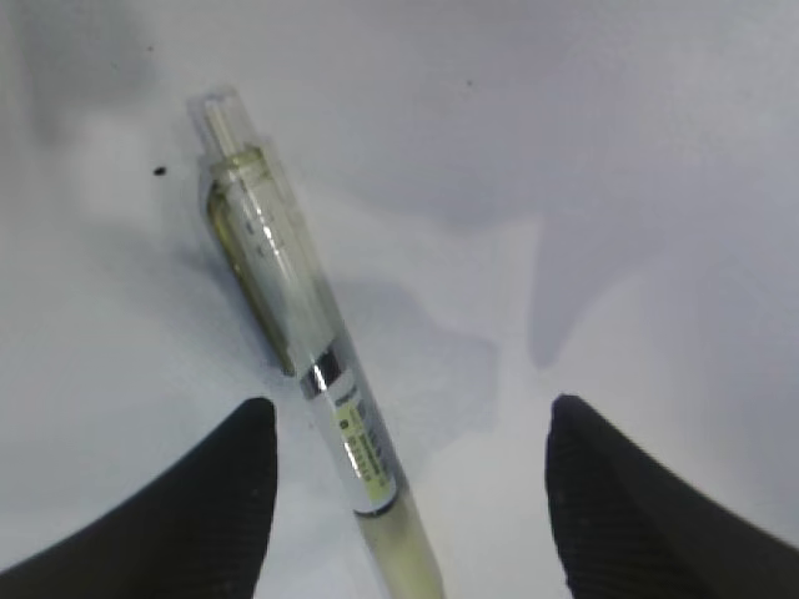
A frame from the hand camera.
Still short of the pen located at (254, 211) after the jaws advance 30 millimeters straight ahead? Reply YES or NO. NO
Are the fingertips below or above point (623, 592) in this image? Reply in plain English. The fingertips appear above point (623, 592) in the image.
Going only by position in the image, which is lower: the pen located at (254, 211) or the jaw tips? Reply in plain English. The jaw tips are lower in the image.
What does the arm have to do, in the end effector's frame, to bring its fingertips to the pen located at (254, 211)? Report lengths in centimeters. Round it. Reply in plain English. The TCP reaches the pen located at (254, 211) after a tool-frame translation of 3 centimeters to the left, 4 centimeters up and 1 centimeter forward.
